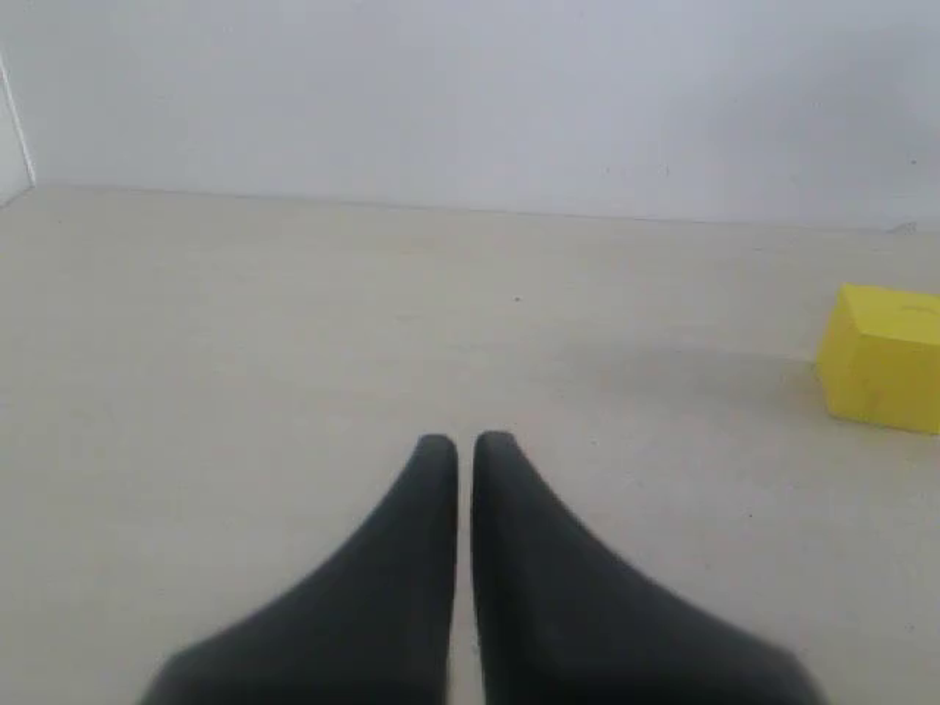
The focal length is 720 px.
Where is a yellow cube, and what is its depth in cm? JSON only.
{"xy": [881, 362], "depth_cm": 40.9}
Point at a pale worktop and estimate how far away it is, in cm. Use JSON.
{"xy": [222, 367], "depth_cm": 46.1}
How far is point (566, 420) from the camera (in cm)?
42.9
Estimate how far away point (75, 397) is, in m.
0.430
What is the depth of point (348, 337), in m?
0.496
